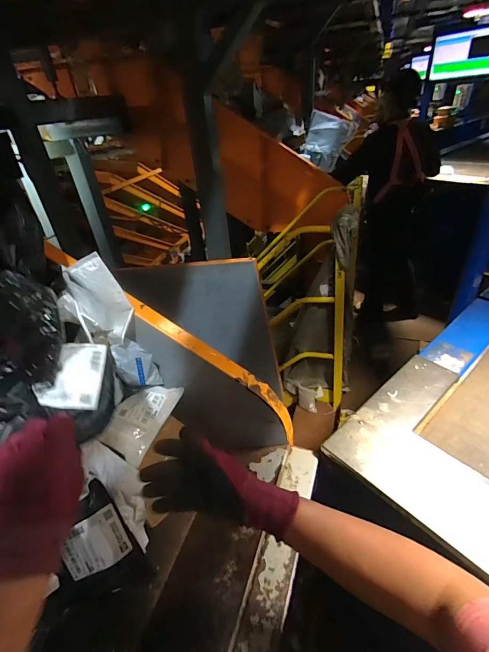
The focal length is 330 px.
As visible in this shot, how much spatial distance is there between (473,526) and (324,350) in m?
1.106

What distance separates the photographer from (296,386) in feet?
6.088

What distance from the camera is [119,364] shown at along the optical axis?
0.649 metres

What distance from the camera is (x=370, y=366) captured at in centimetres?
194.9

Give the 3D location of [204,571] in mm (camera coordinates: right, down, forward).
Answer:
(-73, 443, 601)

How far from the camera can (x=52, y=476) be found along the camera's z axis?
284 millimetres

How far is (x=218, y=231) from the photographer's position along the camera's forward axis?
1374mm

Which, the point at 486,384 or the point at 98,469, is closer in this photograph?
the point at 98,469

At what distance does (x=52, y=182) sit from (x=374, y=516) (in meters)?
1.765

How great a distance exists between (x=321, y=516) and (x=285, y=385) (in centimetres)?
151.3

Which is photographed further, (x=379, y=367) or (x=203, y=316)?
(x=379, y=367)

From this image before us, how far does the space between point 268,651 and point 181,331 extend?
1.675ft

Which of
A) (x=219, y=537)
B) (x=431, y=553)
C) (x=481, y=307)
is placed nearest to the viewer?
(x=431, y=553)

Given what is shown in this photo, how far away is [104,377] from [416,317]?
253.8 cm

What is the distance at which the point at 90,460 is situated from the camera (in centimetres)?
59.1

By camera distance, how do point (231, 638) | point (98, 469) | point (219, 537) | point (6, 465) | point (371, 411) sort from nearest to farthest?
point (6, 465)
point (231, 638)
point (98, 469)
point (219, 537)
point (371, 411)

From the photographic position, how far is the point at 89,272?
57.8 centimetres

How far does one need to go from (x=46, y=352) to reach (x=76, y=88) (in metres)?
2.130

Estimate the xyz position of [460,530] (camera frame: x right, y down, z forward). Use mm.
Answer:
(342, 324, 526)

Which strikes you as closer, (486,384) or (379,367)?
(486,384)

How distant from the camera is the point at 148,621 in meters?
0.570

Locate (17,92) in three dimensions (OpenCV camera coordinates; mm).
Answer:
(-865, -894, 1269)

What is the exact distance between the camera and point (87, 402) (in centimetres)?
38.9
